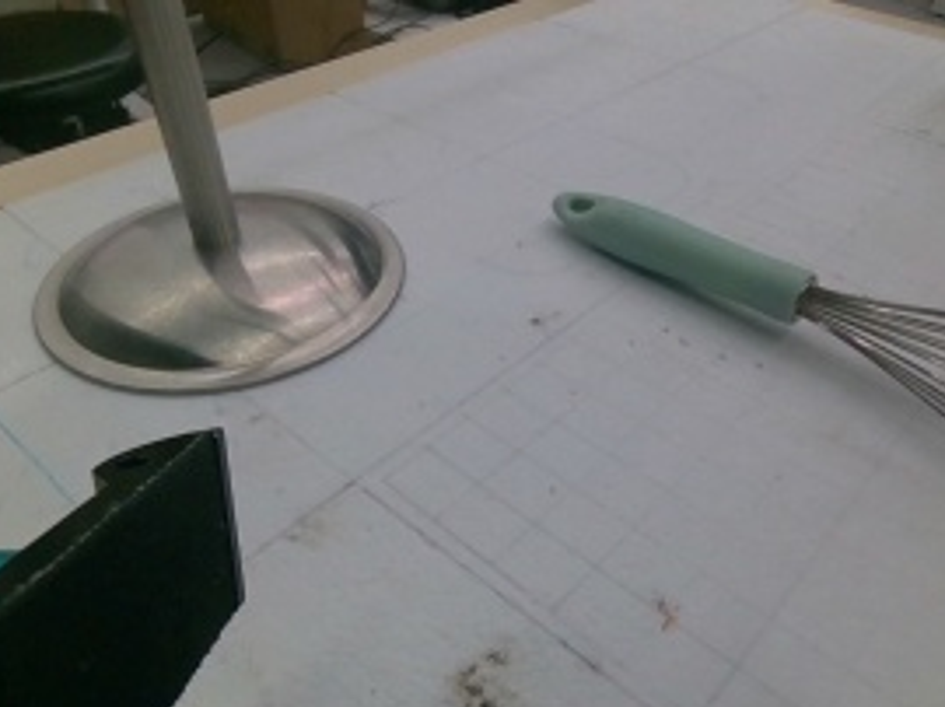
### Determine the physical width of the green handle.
2.3 cm

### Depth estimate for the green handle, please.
32.9 cm

